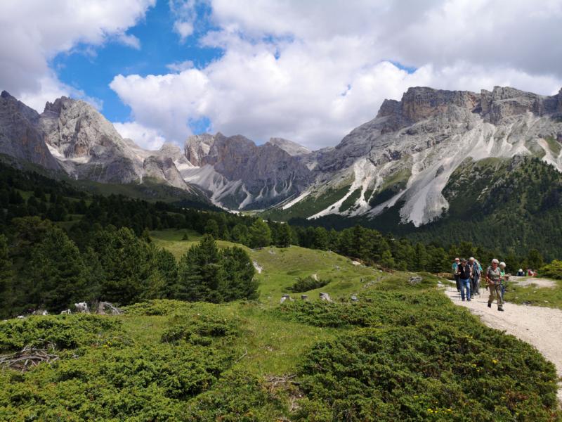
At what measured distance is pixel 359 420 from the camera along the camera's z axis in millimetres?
9859

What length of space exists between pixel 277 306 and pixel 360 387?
13660 millimetres

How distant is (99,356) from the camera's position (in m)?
13.5

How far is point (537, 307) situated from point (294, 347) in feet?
69.4

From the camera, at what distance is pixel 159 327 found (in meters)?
19.9

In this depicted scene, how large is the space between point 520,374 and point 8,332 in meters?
22.3

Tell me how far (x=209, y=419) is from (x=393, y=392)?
6260 mm

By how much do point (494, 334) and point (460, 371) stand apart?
406 centimetres

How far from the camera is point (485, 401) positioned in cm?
1067

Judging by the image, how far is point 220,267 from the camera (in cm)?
5019

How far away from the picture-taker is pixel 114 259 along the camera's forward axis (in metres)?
47.0

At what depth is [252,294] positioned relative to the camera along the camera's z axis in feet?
185

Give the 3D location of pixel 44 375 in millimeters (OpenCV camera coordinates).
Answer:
(-9035, 6269, 12117)

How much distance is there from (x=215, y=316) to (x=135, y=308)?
33.5 ft

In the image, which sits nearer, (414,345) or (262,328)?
(414,345)

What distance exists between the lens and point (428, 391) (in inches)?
438

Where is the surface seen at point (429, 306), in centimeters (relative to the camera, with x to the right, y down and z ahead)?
(1139, 730, 2431)

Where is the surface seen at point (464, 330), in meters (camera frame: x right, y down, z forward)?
(9.12, 5.93, 15.80)

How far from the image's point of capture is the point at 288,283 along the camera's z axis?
6912cm

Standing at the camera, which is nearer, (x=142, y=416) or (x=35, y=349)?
(x=142, y=416)

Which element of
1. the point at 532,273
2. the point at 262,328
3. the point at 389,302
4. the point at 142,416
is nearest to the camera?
the point at 142,416

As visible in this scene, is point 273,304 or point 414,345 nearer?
point 414,345

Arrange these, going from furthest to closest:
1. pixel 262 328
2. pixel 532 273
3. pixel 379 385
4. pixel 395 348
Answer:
1. pixel 532 273
2. pixel 262 328
3. pixel 395 348
4. pixel 379 385
